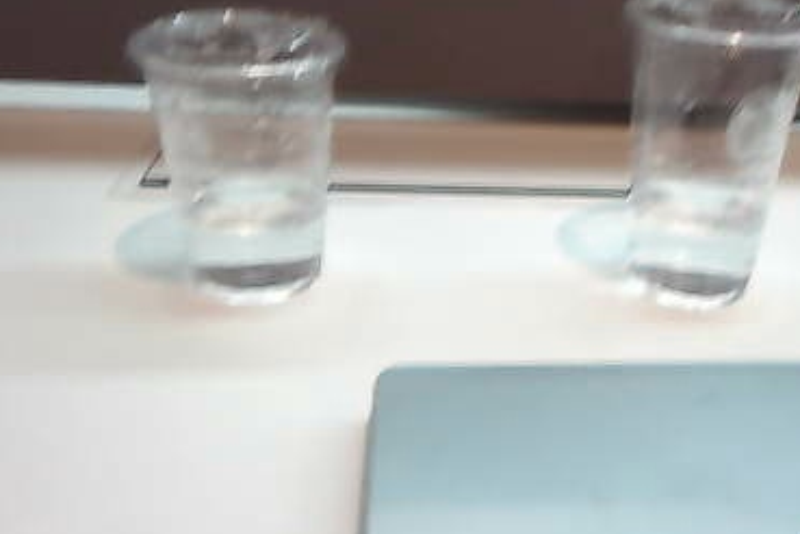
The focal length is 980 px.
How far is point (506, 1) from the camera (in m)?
0.689
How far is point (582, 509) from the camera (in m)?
0.329
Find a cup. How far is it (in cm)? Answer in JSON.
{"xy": [241, 79], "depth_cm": 42.0}
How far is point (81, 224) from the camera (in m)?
0.544
